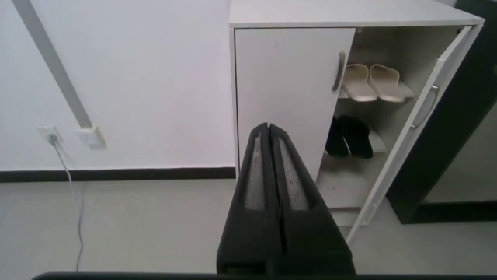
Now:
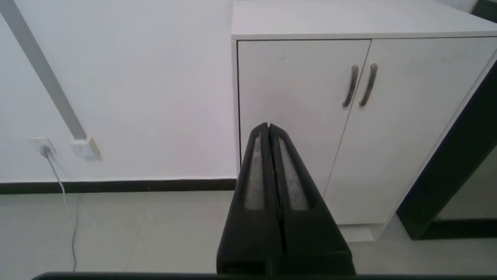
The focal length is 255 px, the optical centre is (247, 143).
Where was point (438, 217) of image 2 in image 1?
[425, 200]
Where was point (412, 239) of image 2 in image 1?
[402, 222]
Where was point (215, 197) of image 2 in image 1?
[215, 186]
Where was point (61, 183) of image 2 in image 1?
[68, 172]
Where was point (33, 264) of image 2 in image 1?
[43, 246]
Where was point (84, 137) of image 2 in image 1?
[89, 126]
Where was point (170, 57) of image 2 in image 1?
[172, 48]
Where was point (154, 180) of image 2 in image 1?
[156, 169]
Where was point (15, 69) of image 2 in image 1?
[26, 60]
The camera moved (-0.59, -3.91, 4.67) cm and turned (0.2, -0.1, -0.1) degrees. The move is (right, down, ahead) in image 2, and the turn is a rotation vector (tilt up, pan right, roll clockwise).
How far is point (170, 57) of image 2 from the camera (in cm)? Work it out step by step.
Same point in image 1: (172, 48)
Lens distortion: small
With the camera's turn undone = (172, 48) rotated by (-0.2, 0.1, 0.1) degrees = (173, 49)
Disparity in y = 49 − 57 = -8 px, too small to triangulate
Depth ≈ 69.8 cm
